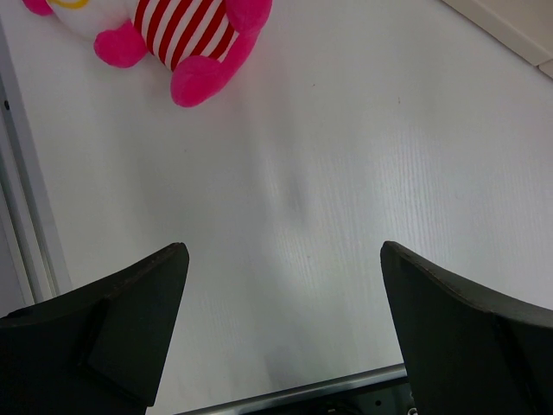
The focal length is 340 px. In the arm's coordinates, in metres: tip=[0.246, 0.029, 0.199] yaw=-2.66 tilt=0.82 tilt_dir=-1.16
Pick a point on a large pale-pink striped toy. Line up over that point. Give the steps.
Large pale-pink striped toy: pixel (202, 39)
Going straight down, the gripper lands at: (271, 218)
Gap right in the picture ≈ -0.054 m
Gap up in the picture ≈ 0.145 m
Picture right, in the arm's axes = (cos(yaw), sin(yaw)) = (cos(-2.66), sin(-2.66)) = (-0.886, -0.463)
Picture up, in the arm's axes = (-sin(yaw), cos(yaw)) = (0.463, -0.886)
Move = gap right × picture right + gap up × picture up = -0.054 × (-0.886, -0.463) + 0.145 × (0.463, -0.886) = (0.115, -0.103) m
Target = tip + move = (0.246, 0.029) + (0.115, -0.103) = (0.361, -0.074) m
Length of the move = √(0.115² + (-0.103)²) = 0.154 m
Lined up already (within 0.02 m)? 0.154 ≥ 0.02, so no
